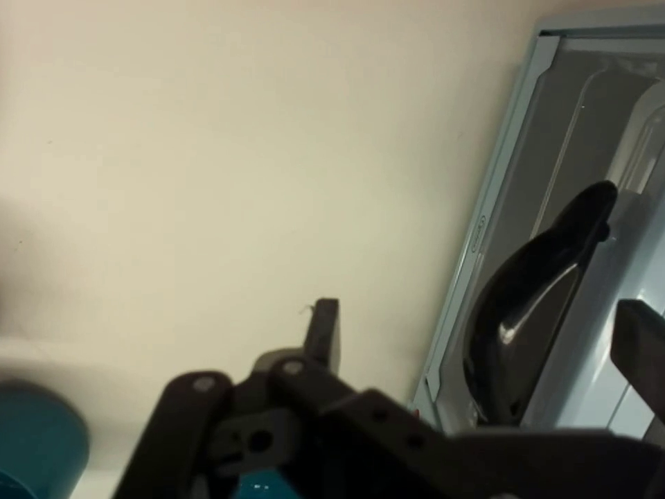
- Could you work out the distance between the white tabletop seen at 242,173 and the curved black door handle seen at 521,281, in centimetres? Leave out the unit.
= 22.7
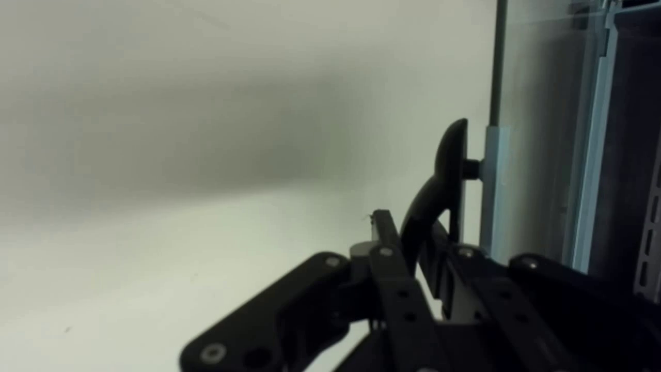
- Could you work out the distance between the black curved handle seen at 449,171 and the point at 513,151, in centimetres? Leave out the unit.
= 15.4
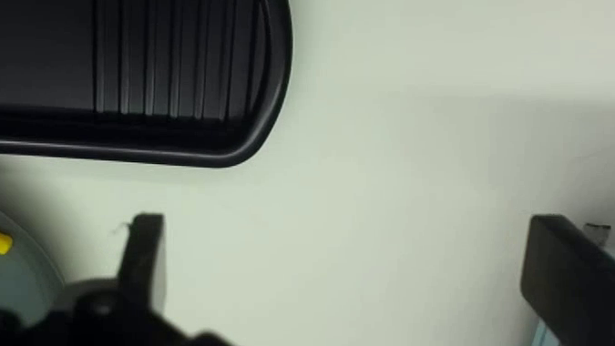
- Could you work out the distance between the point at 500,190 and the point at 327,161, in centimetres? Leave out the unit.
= 12.7
